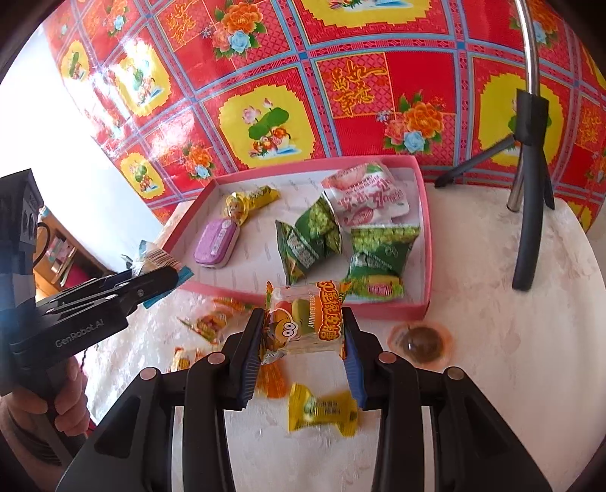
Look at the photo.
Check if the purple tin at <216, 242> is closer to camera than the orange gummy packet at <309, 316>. no
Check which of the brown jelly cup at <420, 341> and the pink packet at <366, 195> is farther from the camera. the pink packet
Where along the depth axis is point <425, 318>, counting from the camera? 0.147 m
